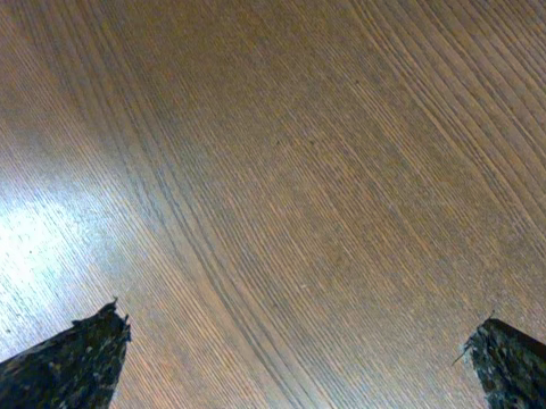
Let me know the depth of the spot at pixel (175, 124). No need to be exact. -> 9 inches
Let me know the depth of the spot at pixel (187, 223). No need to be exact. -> 9 inches
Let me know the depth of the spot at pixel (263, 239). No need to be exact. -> 9 inches
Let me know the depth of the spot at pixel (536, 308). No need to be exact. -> 7 inches
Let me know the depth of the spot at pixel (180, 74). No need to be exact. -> 9 inches
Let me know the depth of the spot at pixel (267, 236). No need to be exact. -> 9 inches
